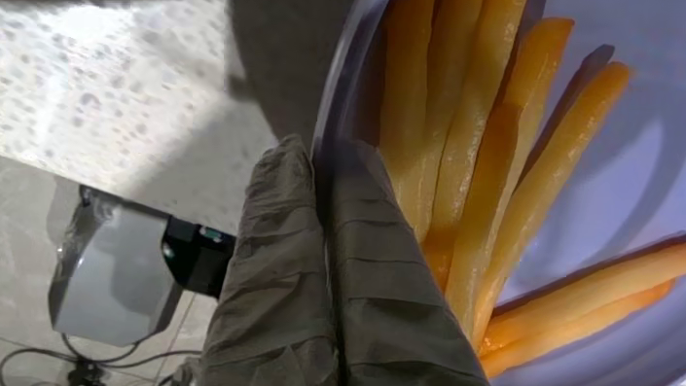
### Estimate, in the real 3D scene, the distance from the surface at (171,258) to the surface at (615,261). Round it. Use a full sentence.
The distance from the surface at (171,258) to the surface at (615,261) is 80 centimetres.

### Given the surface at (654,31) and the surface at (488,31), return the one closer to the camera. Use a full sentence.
Comparing the surface at (654,31) and the surface at (488,31), the smaller distance from the camera belongs to the surface at (488,31).

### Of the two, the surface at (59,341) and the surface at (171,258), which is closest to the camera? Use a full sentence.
The surface at (59,341) and the surface at (171,258) differ in depth, and the closer of them is the surface at (171,258).

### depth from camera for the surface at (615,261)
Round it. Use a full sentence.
The camera is separated from the surface at (615,261) by 22 centimetres.

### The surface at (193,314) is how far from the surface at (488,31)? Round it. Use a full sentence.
From the surface at (488,31) to the surface at (193,314) it is 119 centimetres.

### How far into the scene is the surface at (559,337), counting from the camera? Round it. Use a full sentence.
Looking through the camera, the surface at (559,337) is about 21 centimetres away.

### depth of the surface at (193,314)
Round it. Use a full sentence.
The range from the camera to the surface at (193,314) is 126 centimetres.

